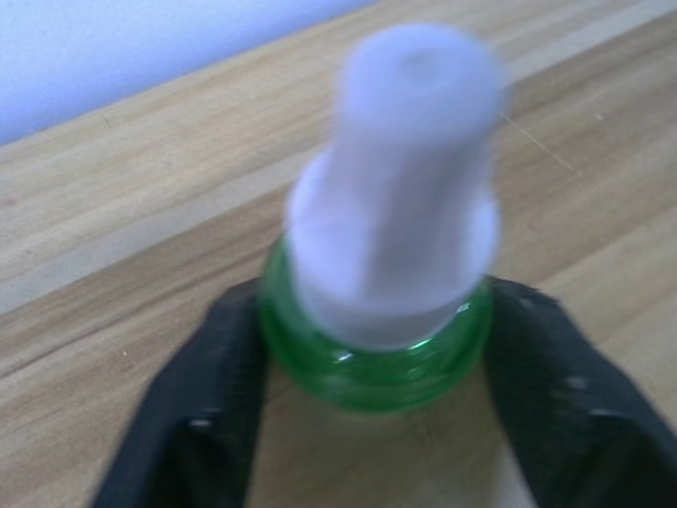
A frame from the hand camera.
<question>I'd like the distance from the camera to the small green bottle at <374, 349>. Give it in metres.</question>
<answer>0.068</answer>
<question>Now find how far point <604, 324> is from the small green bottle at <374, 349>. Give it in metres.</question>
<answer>0.067</answer>
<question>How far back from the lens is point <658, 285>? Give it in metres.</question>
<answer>0.105</answer>
